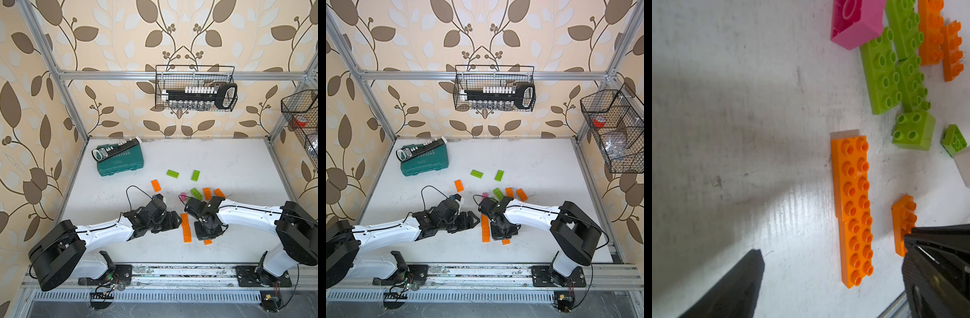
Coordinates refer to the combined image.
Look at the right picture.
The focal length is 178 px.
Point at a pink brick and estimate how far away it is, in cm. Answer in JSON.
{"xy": [854, 24], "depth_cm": 11.0}
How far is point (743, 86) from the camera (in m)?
0.099
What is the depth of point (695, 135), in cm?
8.8
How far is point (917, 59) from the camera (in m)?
0.179
